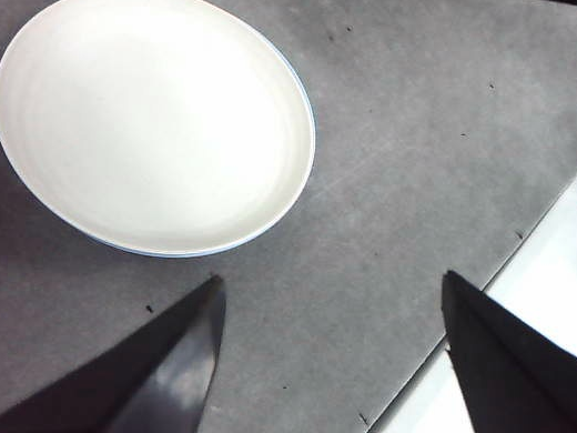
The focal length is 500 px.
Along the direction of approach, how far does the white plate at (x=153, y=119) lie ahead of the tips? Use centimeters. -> roughly 24.2 cm
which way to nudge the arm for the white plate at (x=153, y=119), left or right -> left
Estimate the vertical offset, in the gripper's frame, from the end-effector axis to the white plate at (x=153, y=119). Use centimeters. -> down: 2.2 cm
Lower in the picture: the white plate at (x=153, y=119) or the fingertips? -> the fingertips
